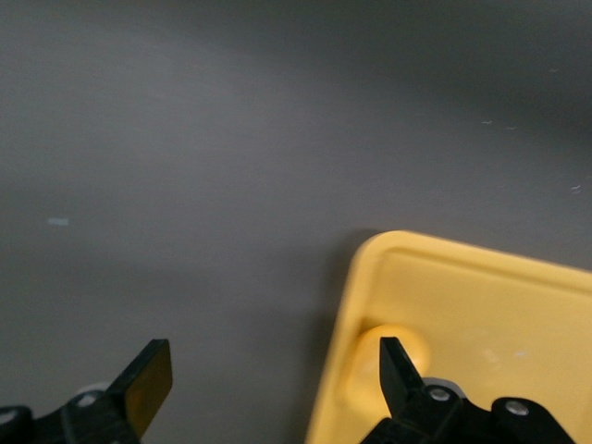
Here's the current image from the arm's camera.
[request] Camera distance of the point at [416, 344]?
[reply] 30.4 centimetres
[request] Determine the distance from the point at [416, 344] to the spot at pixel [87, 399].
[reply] 26.2 centimetres
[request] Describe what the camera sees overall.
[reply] The camera looks at a plain grey surface with a few small pale marks on it. Part of a yellow tray with a rounded corner is at the lower right, with a rounded yellow shape inside it. Two black gripper fingers reach in from the bottom edge, one of them over the tray.
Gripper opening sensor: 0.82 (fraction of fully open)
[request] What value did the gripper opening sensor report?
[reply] 0.82 of fully open
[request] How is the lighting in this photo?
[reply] The lighting is fairly dim, with the grey surface looking darkest toward the top right.
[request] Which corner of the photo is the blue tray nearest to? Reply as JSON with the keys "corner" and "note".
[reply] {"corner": "bottom right", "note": "The tray is yellow, not blue."}
